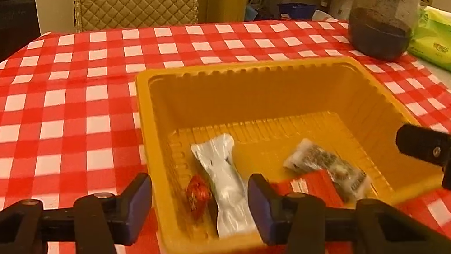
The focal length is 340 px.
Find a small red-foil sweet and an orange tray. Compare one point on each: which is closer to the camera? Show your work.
Small red-foil sweet: at (198, 192), depth ~ 27.4 cm
Orange tray: at (271, 105), depth ~ 38.7 cm
Compare the depths: 27.4 < 38.7
Answer: small red-foil sweet
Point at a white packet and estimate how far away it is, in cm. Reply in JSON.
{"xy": [213, 154], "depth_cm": 31.1}
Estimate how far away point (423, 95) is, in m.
0.46
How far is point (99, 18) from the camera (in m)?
1.08
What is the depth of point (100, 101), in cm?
40.1
